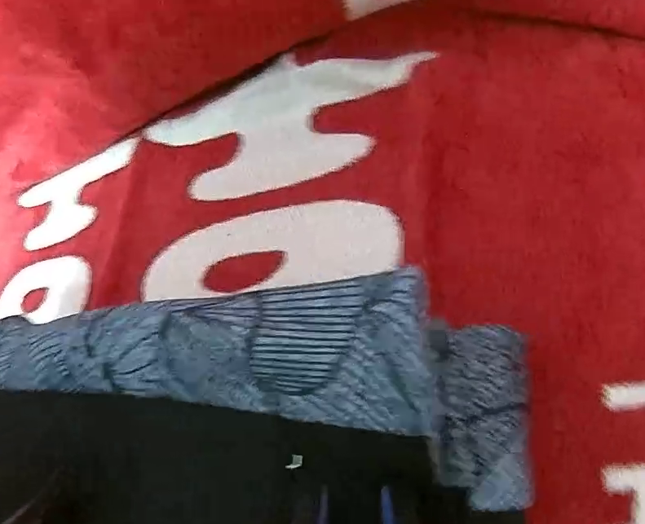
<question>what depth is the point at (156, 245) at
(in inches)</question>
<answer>approximately 11.1 inches</answer>
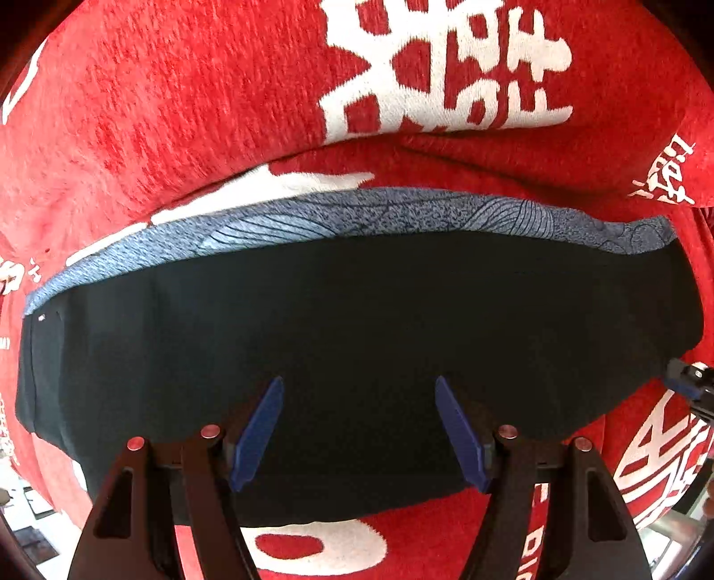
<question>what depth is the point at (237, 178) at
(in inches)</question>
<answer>approximately 7.2 inches</answer>
